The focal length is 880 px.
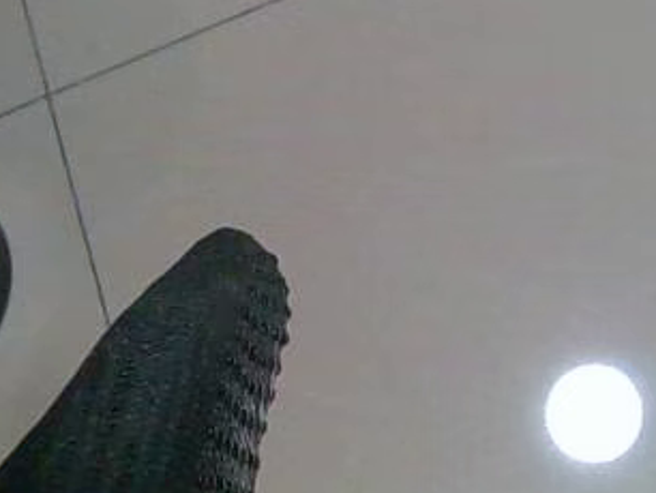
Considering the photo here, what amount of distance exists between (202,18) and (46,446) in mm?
763

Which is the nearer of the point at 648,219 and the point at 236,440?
the point at 236,440

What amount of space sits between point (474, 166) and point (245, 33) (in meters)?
0.246

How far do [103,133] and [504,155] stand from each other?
347 mm

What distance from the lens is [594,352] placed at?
0.625 meters

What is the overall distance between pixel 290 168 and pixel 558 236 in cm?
22.6

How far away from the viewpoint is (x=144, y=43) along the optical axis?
79.6cm

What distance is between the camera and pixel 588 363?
2.043ft

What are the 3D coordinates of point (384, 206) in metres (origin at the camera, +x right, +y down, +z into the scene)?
(0.047, -0.032, 0.696)

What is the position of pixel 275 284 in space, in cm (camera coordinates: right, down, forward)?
(-0.6, 0.4, 9.8)

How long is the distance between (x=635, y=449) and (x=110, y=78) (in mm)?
536

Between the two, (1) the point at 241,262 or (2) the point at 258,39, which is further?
(2) the point at 258,39

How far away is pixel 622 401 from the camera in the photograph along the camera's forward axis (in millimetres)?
606

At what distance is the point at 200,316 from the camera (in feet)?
0.256

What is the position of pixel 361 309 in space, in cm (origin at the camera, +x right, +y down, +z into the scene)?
(2.7, 4.8, 66.9)

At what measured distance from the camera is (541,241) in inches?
25.95

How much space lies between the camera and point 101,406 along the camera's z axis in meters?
0.069

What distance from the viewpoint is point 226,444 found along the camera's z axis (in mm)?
76

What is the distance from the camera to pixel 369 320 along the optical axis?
0.666 metres

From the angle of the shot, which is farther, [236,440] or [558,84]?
[558,84]

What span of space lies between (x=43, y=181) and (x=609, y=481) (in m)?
0.523
